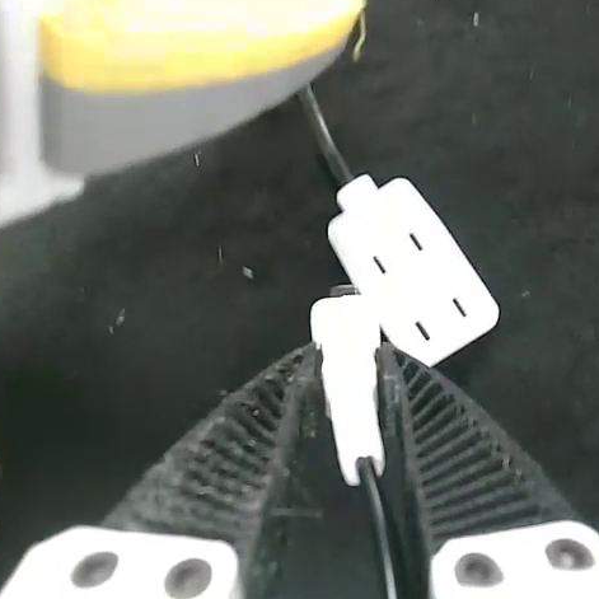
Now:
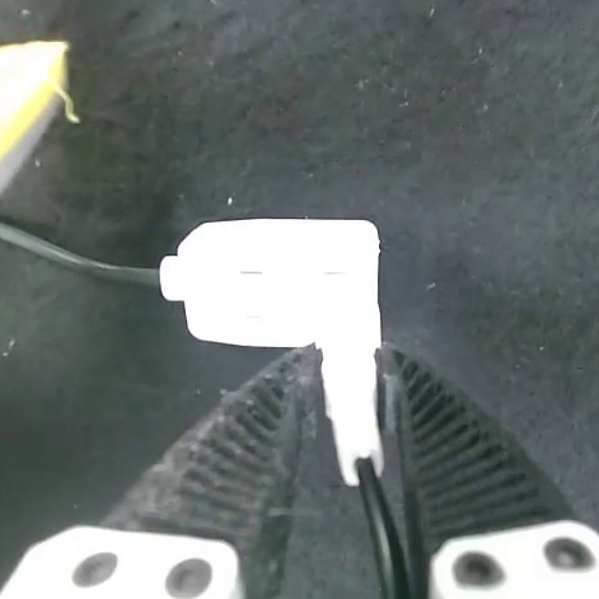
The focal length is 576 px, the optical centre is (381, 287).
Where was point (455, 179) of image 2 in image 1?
[551, 196]
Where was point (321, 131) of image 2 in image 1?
[443, 149]
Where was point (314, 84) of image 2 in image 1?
[442, 113]
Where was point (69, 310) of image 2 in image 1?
[187, 290]
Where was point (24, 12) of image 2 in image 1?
hidden
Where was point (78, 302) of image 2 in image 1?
[198, 282]
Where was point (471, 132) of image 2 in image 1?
[565, 159]
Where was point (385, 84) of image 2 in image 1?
[498, 117]
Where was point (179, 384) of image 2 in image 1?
hidden
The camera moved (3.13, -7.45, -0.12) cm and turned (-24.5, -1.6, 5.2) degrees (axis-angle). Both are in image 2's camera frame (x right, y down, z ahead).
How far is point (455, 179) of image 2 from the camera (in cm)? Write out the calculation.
Same point in image 1: (551, 196)
Lens distortion: small
Corrected for the turn = (551, 196) rotated by (24.5, 1.6, -5.2) degrees = (580, -117)
Disparity in y = -117 - 179 = -296 px
Pixels from centre = -117 - 287 = -404 px
Depth = (focal length * move down - pixels from centre * move ahead) / disparity = (576 * (-7.45) - (-404) * (-0.12)) / (-296) = (-4291.2 - 48.48) / (-296) = -4339.68 / (-296) = 14.7 cm
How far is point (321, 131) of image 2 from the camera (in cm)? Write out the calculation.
Same point in image 1: (443, 149)
Lens distortion: small
Corrected for the turn = (443, 149) rotated by (24.5, 1.6, -5.2) degrees = (447, -171)
Disparity in y = -171 - 131 = -302 px
Pixels from centre = -171 - 287 = -458 px
Depth = (focal length * move down - pixels from centre * move ahead) / disparity = (576 * (-7.45) - (-458) * (-0.12)) / (-302) = (-4291.2 - 54.96) / (-302) = -4346.16 / (-302) = 14.4 cm
